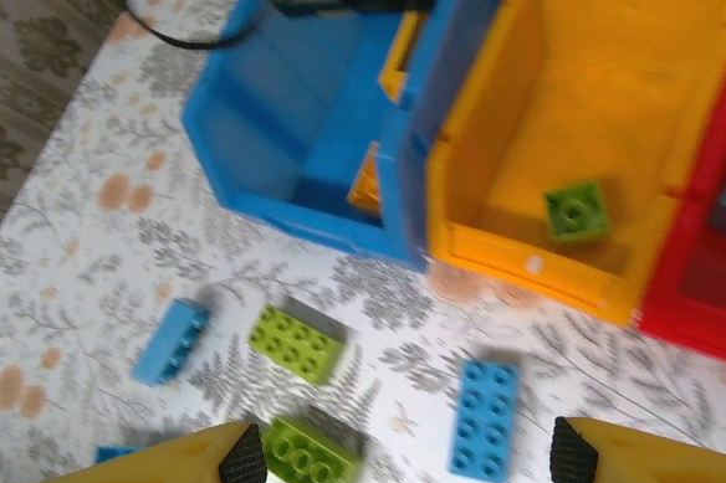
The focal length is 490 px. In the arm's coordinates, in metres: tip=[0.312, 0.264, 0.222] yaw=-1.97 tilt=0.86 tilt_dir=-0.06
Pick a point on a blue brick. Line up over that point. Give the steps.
Blue brick: pixel (485, 417)
Spot straight below the gripper: (536, 439)
Gap right in the picture ≈ -0.024 m
Gap up in the picture ≈ 0.011 m
Picture right, in the arm's axes = (cos(yaw), sin(yaw)) = (cos(-1.97), sin(-1.97)) = (-0.389, -0.921)
Picture up, in the arm's axes = (-sin(yaw), cos(yaw)) = (0.921, -0.389)
Move = gap right × picture right + gap up × picture up = -0.024 × (-0.389, -0.921) + 0.011 × (0.921, -0.389) = (0.019, 0.018) m
Target = tip + move = (0.312, 0.264) + (0.019, 0.018) = (0.331, 0.282) m
Length of the move = √(0.019² + 0.018²) = 0.026 m
Lined up before moving (within 0.02 m)? 0.026 ≥ 0.02, so no
